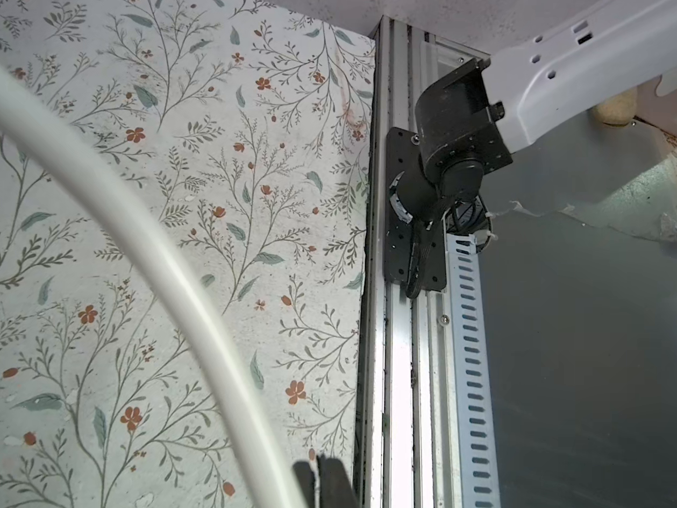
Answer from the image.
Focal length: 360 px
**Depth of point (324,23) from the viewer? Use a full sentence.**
In this image, the depth of point (324,23) is roughly 52.6 cm.

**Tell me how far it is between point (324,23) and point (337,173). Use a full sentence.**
In the real scene, point (324,23) and point (337,173) are separated by 23.9 cm, point to point.

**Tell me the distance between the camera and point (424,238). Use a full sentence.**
The image puts point (424,238) at a depth of 40.2 cm.

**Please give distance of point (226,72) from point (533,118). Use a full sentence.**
The distance from point (226,72) to point (533,118) is 33.6 cm.

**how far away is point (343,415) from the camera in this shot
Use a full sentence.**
Point (343,415) sits 31.8 cm from the camera.

